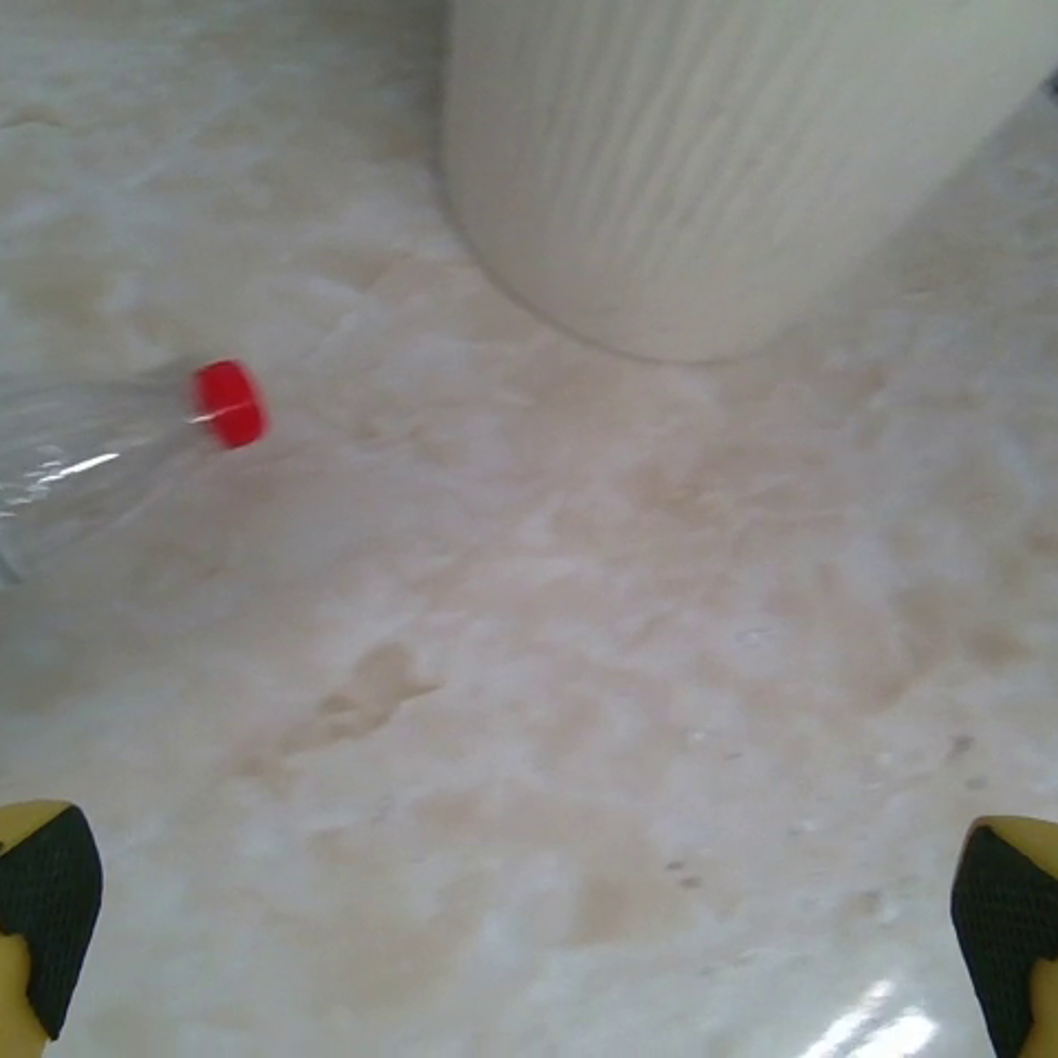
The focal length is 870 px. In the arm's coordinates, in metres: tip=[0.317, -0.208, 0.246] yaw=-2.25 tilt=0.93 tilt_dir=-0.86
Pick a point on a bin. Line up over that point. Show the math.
Bin: pixel (713, 179)
Spot straight below the gripper: (364, 924)
Gap right in the picture ≈ 0.091 m
Gap up in the picture ≈ 0.236 m
Picture right, in the arm's axes = (cos(yaw), sin(yaw)) = (cos(-2.25), sin(-2.25)) = (-0.628, -0.778)
Picture up, in the arm's axes = (-sin(yaw), cos(yaw)) = (0.778, -0.628)
Move = gap right * picture right + gap up * picture up = 0.091 * (-0.628, -0.778) + 0.236 * (0.778, -0.628) = (0.126, -0.219) m
New position = tip + move = (0.317, -0.208) + (0.126, -0.219) = (0.443, -0.427) m
Distance to move = sqrt(0.126^2 + (-0.219)^2) = 0.253 m
Lined up before the move (within 0.02 m)? 0.253 >= 0.02, so no
